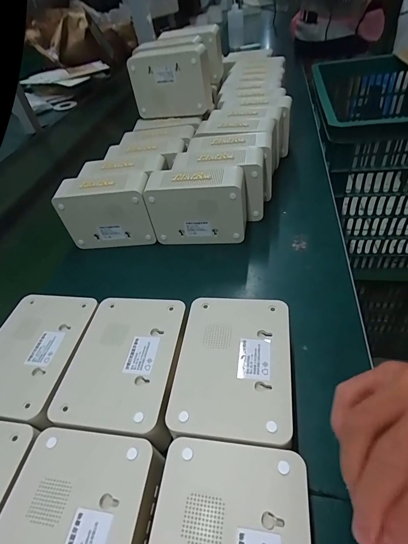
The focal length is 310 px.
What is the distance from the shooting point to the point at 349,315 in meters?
0.363

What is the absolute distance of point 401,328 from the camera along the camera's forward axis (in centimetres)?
93.9

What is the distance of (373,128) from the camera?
0.574 metres

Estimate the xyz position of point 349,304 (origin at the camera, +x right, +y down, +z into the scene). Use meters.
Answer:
(0.175, 0.039, 0.373)

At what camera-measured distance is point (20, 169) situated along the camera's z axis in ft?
3.315

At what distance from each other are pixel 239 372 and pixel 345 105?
96.2 centimetres

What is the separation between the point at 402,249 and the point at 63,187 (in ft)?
2.542

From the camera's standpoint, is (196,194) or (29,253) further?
(29,253)

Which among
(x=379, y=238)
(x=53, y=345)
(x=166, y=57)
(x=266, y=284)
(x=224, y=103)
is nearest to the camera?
(x=53, y=345)

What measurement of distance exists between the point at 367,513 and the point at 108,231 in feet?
1.469

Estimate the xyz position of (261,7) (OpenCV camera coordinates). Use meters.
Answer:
(0.359, -1.659, 1.949)

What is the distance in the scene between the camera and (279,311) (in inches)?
12.57

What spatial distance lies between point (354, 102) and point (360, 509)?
1059 mm

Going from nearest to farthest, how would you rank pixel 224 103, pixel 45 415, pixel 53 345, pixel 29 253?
pixel 45 415 → pixel 53 345 → pixel 224 103 → pixel 29 253

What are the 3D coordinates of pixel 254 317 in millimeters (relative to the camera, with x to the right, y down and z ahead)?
(52, 46, 317)

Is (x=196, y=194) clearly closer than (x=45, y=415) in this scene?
No

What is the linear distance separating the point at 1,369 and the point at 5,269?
95.1 centimetres

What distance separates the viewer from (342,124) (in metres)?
0.571

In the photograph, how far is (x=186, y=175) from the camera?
1.423ft

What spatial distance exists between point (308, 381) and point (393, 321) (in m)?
0.765

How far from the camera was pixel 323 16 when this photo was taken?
103.5 centimetres

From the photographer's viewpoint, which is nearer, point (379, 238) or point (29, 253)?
point (379, 238)

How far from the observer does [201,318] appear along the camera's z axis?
326mm
